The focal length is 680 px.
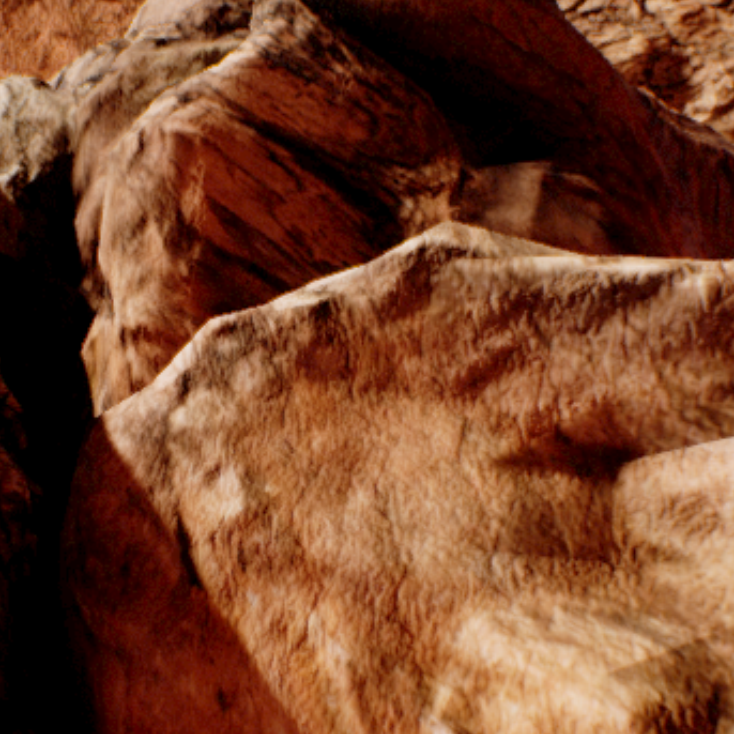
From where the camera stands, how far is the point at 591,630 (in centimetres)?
436

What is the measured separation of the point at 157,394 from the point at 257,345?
95cm

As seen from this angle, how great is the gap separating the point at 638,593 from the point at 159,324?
556 cm

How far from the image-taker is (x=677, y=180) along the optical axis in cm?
1291

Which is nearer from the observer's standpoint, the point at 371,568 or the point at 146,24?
the point at 371,568

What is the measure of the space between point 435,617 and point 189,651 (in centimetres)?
179

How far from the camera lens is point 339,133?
1012cm

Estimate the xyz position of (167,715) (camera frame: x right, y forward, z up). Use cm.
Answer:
(-143, 458, -251)

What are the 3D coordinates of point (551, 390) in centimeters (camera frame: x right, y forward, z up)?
(121, 495, -18)

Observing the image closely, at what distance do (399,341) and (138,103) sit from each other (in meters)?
8.55

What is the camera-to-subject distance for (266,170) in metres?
8.93

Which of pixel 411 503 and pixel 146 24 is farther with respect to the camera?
pixel 146 24

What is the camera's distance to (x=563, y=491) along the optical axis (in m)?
4.85

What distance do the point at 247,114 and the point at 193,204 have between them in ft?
6.63

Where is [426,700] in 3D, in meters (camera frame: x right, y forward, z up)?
(0.37, 4.34, -2.14)

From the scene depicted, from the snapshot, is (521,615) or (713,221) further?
(713,221)

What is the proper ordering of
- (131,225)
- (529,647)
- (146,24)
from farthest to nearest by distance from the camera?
(146,24), (131,225), (529,647)

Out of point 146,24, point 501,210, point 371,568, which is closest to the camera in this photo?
point 371,568

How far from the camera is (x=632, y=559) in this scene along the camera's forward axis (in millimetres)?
4643

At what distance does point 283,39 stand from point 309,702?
9366 mm

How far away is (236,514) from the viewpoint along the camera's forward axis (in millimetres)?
4910

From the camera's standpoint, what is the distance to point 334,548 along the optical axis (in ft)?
15.7

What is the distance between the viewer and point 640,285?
4687 millimetres
